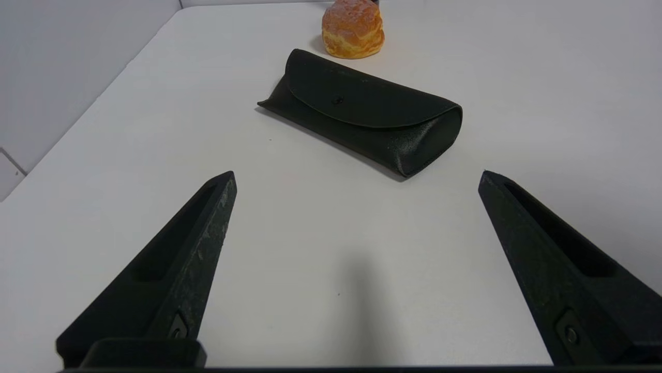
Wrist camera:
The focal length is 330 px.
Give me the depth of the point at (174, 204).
I'd say 292 mm.
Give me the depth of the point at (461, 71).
I'd say 423 mm.
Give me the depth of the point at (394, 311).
I'd say 218 mm.
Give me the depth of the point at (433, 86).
I'd say 403 mm.
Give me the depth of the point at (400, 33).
I'd say 507 mm.
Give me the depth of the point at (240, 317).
I'd say 219 mm.
